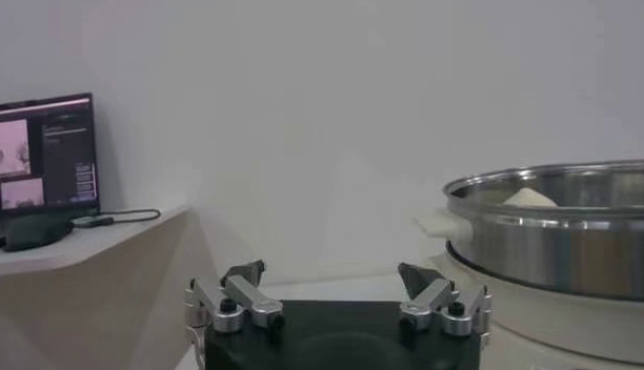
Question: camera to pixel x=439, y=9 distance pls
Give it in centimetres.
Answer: 68.1 cm.

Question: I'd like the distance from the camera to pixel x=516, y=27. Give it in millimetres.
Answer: 670 mm.

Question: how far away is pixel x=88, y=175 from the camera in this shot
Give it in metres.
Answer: 0.734 m.

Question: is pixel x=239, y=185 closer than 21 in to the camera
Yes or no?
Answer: No.

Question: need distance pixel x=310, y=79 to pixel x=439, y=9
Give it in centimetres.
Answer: 28.8 cm.

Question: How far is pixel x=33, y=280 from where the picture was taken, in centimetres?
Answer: 81.2 cm.

